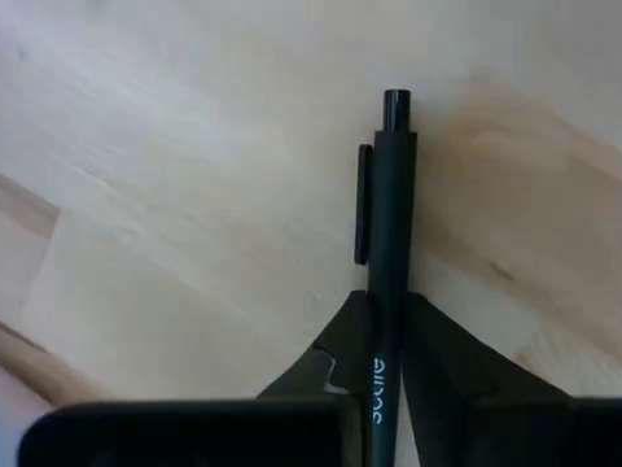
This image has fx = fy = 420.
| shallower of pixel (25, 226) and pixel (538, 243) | Pixel (538, 243). |
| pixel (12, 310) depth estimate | 13.6 centimetres. |
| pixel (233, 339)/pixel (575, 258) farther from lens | Pixel (233, 339). |
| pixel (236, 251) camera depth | 11.9 centimetres. |
